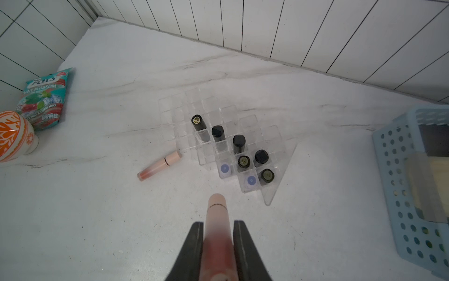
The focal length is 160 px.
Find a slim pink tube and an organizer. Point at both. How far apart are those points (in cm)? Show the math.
Slim pink tube: pixel (160, 165), depth ≈ 32.2 cm
Organizer: pixel (272, 191), depth ≈ 29.2 cm
Gap across the image ≈ 22.3 cm
Depth gap = 32.2 - 29.2 = 3.0 cm
Straight-line distance = sqrt(gap across the image^2 + depth gap^2) = sqrt(22.3^2 + 3.0^2) = 22.5 cm
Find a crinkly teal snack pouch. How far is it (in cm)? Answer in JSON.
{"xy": [45, 97], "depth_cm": 40.1}
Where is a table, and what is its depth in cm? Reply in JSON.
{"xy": [97, 218], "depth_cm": 31.8}
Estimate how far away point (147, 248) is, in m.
0.29
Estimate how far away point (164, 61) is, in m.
0.42
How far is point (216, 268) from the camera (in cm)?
6.6
